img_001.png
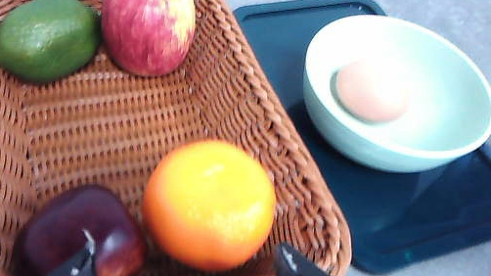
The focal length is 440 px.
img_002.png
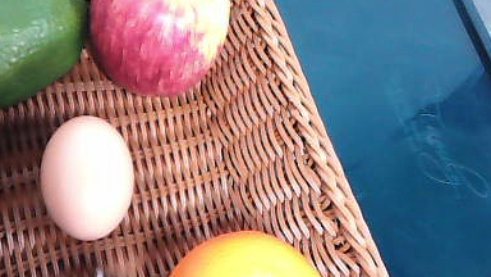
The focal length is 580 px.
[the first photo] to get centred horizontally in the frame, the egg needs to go left.
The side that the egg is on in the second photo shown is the left.
